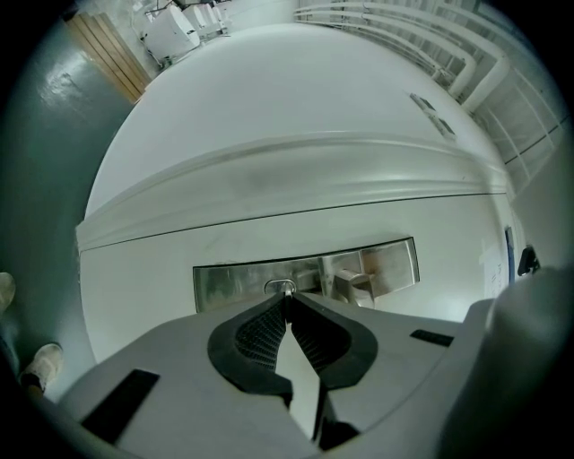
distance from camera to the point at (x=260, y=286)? 15.4 centimetres
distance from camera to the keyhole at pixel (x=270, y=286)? 15.3 centimetres
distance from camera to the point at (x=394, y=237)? 16.0 centimetres
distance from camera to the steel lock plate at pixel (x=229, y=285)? 15.7 centimetres
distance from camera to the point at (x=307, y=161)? 17.3 centimetres
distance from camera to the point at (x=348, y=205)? 17.6 centimetres
